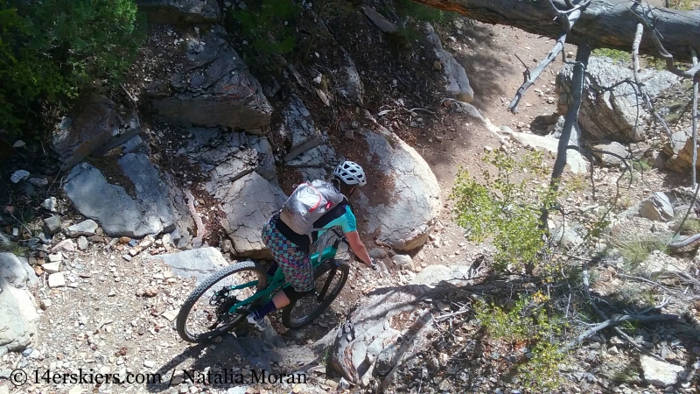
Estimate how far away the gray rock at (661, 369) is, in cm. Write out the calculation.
Opposite edges: (639, 357), (683, 371)
True span ≈ 33.0 cm
Apparent span = √((683 − 639)² + (371 − 357)²) = 46 px
Focal length ≈ 490 px
Depth = focal length × true span / apparent span = 490 × 33.0 / 46 = 351.5 cm
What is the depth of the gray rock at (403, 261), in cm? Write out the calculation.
Opposite edges: (392, 261), (413, 263)
True span ≈ 26.3 cm
Apparent span = √((413 − 392)² + (263 − 261)²) = 21 px
Depth = focal length × true span / apparent span = 490 × 26.3 / 21 = 613.7 cm
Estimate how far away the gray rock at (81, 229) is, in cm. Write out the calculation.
Opposite edges: (66, 235), (97, 223)
True span ≈ 28.7 cm
Apparent span = √((97 − 66)² + (235 − 223)²) = 33 px
Depth = focal length × true span / apparent span = 490 × 28.7 / 33 = 426.2 cm
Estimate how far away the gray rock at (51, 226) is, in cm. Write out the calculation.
Opposite edges: (52, 215), (52, 235)
True span ≈ 17.2 cm
Apparent span = 235 − 215 = 20 px
Depth = focal length × true span / apparent span = 490 × 17.2 / 20 = 421.4 cm
